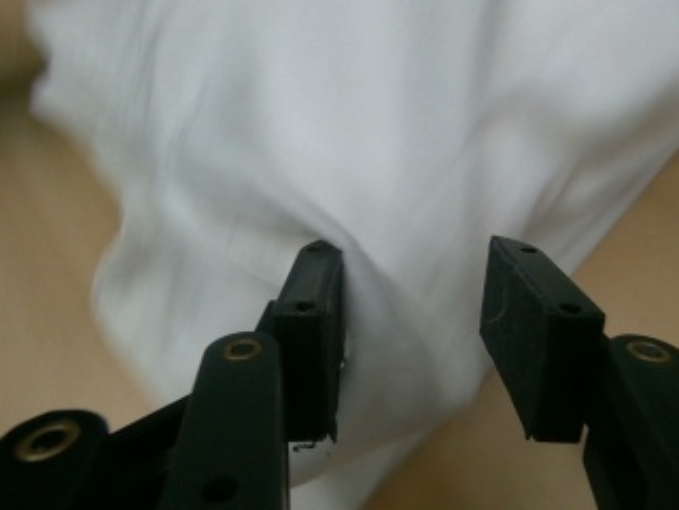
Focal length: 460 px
How far is pixel x=497, y=113 from me, looking through this camera? Round it. -> Roughly 15 cm
Can you tell how far pixel x=624, y=398 is from the camera? Round it. -> Roughly 6 cm
Is pixel x=217, y=215 located more distant from the camera compared to pixel x=450, y=207? (Y/N) -> Y
Can you estimate how far pixel x=489, y=398 is from pixel x=497, y=113? Round it. -> Roughly 9 cm
Pixel x=291, y=379 or pixel x=344, y=168, farther from camera? -> Pixel x=344, y=168
Estimate the true distance between pixel x=450, y=207 and pixel x=624, y=398. Round it. -> Roughly 8 cm
7.1 cm — is pixel x=489, y=398 closer than that to the camera? (Y/N) -> N
